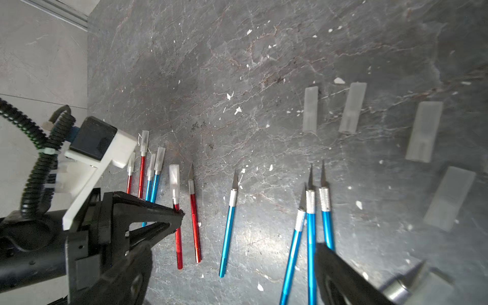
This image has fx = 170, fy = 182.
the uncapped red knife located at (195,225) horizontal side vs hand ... Left.
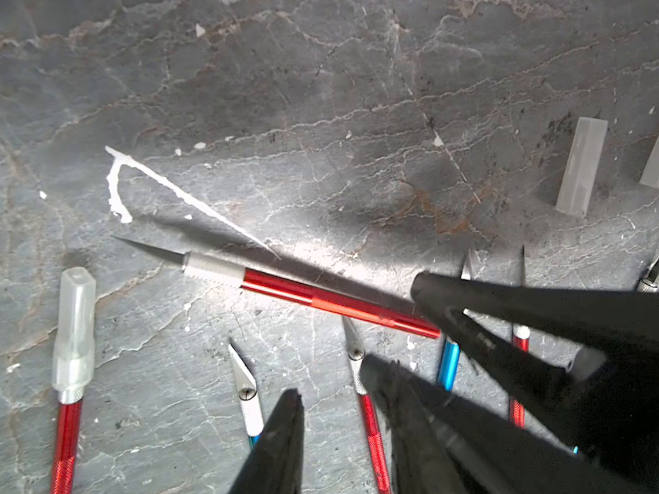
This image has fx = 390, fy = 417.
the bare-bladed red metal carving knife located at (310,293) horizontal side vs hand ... Left.
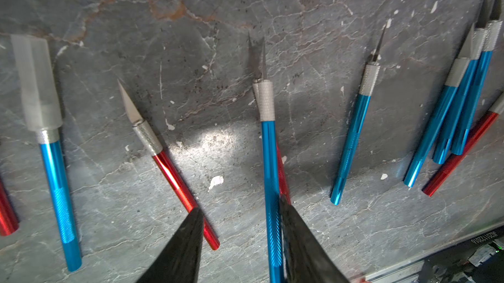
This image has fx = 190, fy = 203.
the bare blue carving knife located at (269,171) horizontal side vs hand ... Right.
